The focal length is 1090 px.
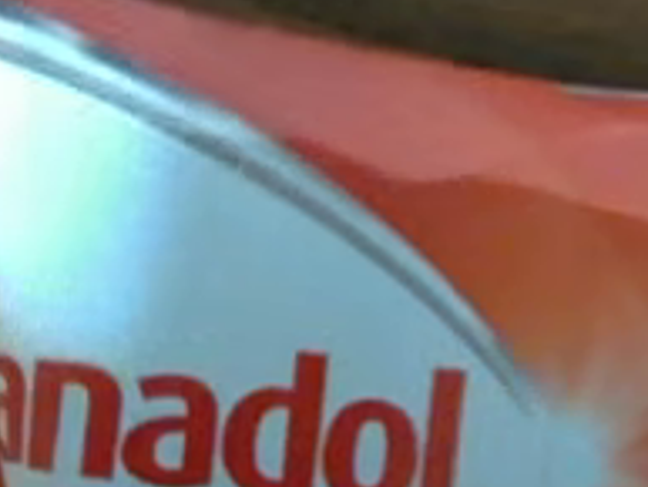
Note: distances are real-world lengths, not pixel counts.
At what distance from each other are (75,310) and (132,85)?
0.01 meters

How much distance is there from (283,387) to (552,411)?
0.02 metres

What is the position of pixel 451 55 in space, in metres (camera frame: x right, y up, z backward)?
(0.011, 0.017, -0.103)

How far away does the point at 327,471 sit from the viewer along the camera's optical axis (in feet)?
0.22

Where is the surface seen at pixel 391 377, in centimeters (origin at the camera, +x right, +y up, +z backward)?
(0.4, -0.8, -6.7)

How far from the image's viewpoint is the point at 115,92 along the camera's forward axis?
67 mm

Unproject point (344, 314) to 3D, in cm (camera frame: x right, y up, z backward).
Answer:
(0.1, -0.4, -6.7)

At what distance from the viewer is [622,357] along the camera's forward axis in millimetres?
69

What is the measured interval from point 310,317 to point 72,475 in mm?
17

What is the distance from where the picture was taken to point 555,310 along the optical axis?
6.8cm

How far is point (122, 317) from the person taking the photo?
66mm

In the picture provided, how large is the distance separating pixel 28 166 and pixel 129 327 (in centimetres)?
1.2

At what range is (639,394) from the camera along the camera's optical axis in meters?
0.07

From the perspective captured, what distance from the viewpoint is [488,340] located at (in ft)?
0.22

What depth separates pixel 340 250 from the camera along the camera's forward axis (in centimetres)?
6.7

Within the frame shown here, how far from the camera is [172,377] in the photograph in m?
0.07
